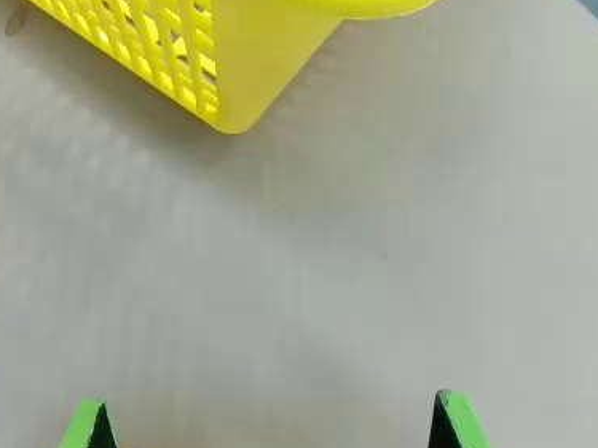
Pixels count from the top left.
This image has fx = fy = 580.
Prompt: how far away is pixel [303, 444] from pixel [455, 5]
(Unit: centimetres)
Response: Estimated: 22.6 centimetres.

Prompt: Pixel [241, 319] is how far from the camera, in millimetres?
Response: Maybe 250 millimetres.

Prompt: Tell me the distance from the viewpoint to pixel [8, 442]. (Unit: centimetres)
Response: The camera is 23.6 centimetres from pixel [8, 442].

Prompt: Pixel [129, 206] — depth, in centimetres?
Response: About 25.9 centimetres from the camera.

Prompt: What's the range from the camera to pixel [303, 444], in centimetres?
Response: Somewhere near 24.0 centimetres.

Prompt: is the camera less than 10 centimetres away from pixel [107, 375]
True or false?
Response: false

